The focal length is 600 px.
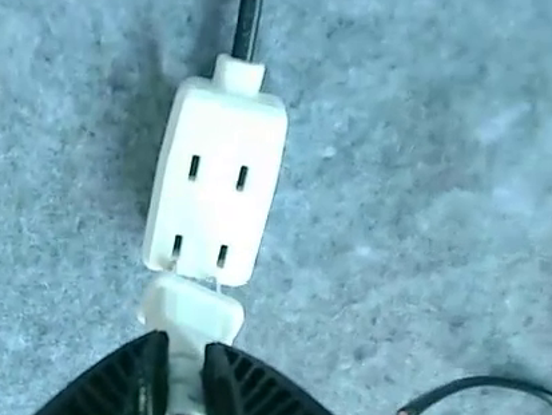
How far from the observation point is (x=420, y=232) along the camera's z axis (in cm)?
17.7

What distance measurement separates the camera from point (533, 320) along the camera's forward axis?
19.2 centimetres

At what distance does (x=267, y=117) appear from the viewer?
0.478 feet

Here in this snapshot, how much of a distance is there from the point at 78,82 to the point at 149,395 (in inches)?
3.33

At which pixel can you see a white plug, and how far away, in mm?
(191, 309), 130 mm

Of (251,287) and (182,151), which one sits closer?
(182,151)

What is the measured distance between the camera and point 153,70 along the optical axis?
0.507ft

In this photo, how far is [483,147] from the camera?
16.9cm

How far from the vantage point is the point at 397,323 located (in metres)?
0.188

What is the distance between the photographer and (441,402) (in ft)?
0.658

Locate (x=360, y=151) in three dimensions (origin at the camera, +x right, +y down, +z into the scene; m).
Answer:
(0.023, -0.015, 0.167)

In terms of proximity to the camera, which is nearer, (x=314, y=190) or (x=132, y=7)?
(x=132, y=7)

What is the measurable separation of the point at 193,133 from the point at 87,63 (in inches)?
1.36

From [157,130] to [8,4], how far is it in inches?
1.82

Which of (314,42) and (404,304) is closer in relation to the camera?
(314,42)

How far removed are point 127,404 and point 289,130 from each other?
8.8 cm

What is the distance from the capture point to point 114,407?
10.0cm

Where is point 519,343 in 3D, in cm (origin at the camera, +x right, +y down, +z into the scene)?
(7.6, 4.3, 19.4)
